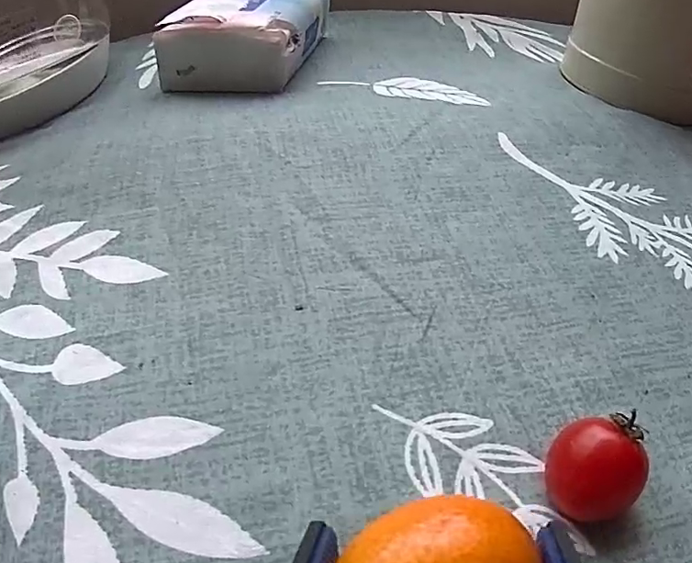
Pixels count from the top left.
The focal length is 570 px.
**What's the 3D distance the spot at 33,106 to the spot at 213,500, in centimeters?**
34.2 cm

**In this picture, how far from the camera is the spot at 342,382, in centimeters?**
17.9 cm

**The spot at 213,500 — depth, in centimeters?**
14.8 cm

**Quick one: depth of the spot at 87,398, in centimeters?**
17.4 cm

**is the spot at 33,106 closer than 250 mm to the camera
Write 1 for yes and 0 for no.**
0

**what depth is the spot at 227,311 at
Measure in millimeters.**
204 mm

